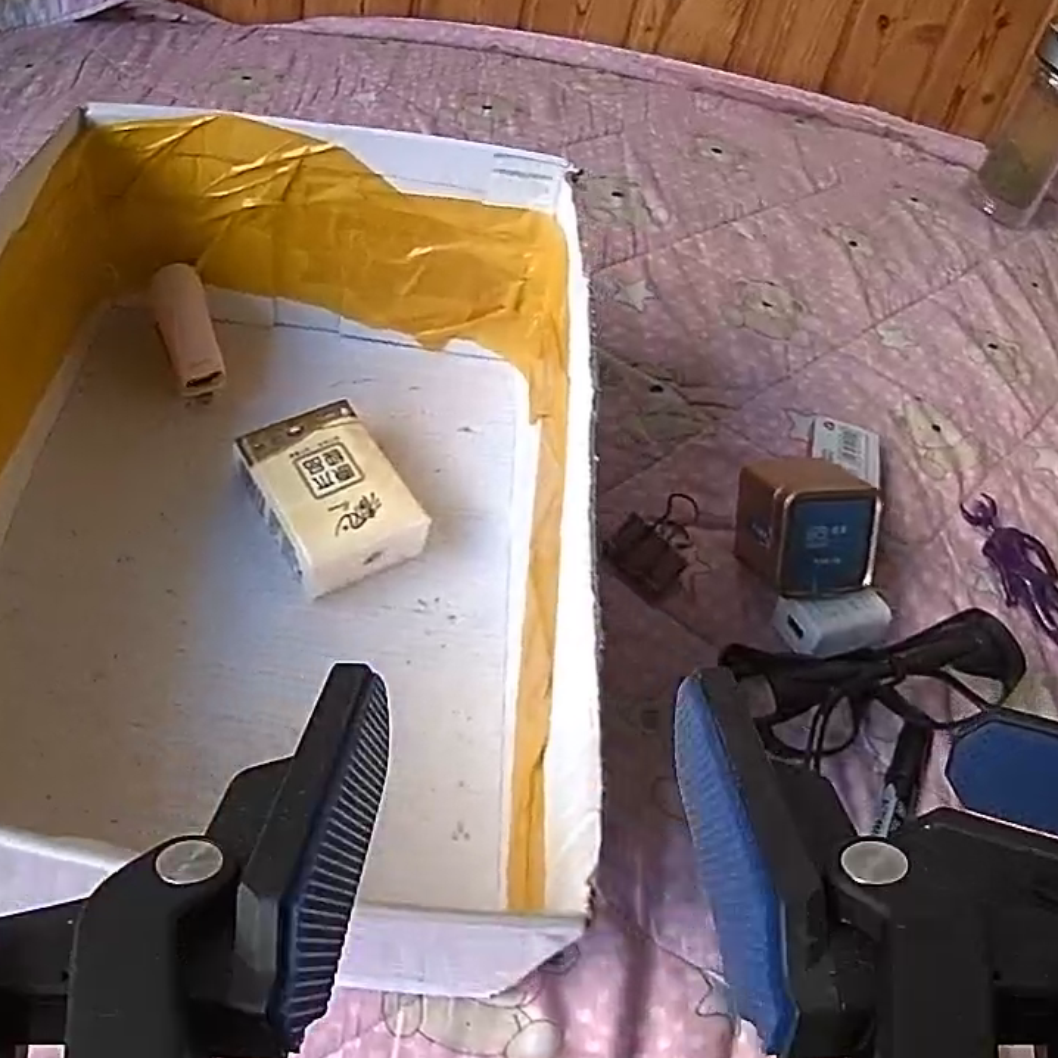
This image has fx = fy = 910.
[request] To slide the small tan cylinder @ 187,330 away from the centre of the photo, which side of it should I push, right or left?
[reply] right
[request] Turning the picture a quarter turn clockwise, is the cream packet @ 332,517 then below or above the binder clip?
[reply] above
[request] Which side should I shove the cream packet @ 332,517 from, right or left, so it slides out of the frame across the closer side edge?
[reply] right
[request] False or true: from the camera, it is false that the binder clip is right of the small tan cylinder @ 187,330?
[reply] false
